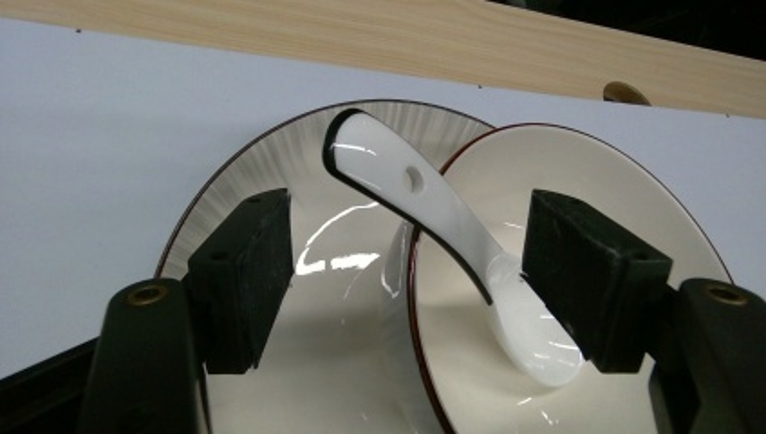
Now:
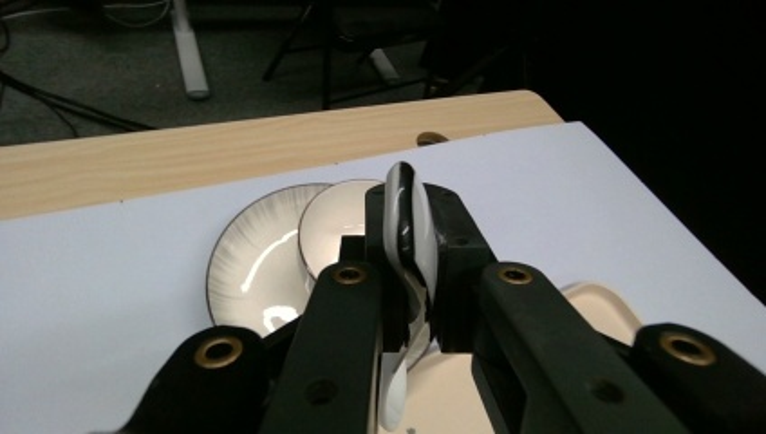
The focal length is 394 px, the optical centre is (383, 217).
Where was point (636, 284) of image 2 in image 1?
out of view
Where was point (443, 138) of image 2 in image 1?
[643, 100]
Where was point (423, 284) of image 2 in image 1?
moved
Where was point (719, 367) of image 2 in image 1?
on the gripper
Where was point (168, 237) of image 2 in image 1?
[142, 126]
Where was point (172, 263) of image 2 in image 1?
[130, 178]
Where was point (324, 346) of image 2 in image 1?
on the gripper
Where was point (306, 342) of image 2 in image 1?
on the gripper
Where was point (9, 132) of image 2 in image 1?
out of view
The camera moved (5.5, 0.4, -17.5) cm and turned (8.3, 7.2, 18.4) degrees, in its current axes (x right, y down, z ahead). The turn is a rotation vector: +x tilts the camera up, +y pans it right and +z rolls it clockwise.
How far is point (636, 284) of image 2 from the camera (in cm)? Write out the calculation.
Same point in image 1: out of view, so can't triangulate
Depth ~ 41.9 cm
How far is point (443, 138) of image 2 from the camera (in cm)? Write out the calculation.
Same point in image 1: (643, 100)
Lens distortion: small
Without the rotation = (643, 100) rotated by (-8.3, -7.2, -18.4) degrees = (533, 104)
Parallax in x = 533 - 443 = 90 px
Pixels from centre = 533 - 383 = 150 px
Depth = (focal length * move right - pixels from centre * move ahead) / parallax = (394 * 5.5 - 150 * (-17.5)) / 90 = (2167 - (-2625)) / 90 = 4792 / 90 = 53.2 cm
